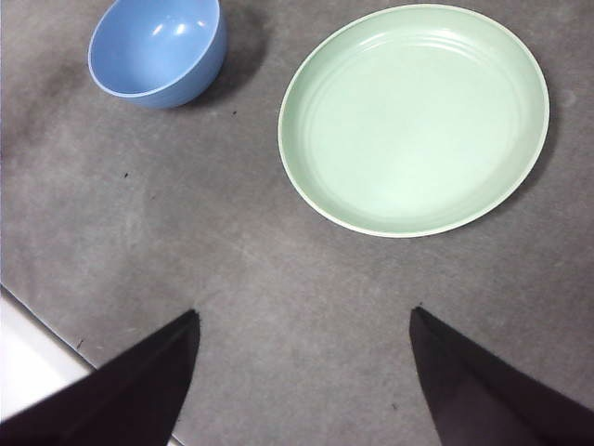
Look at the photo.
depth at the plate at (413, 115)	13 inches
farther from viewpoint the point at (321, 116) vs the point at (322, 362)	The point at (321, 116)
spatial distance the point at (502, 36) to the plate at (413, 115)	3 inches
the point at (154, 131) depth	16 inches
